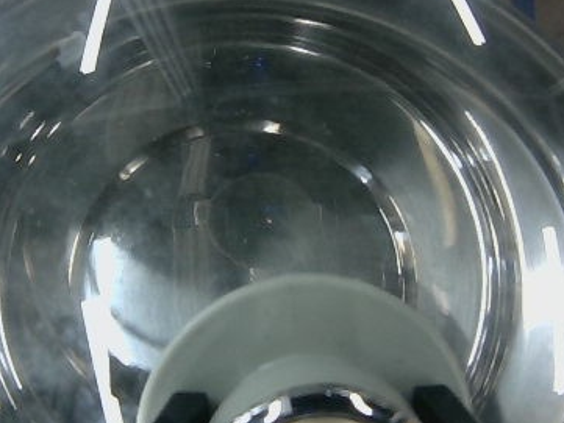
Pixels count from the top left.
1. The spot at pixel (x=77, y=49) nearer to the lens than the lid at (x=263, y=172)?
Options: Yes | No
Yes
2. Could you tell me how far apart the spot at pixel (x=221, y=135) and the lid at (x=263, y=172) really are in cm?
2cm
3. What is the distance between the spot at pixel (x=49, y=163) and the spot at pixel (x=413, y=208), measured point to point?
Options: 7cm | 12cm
12cm
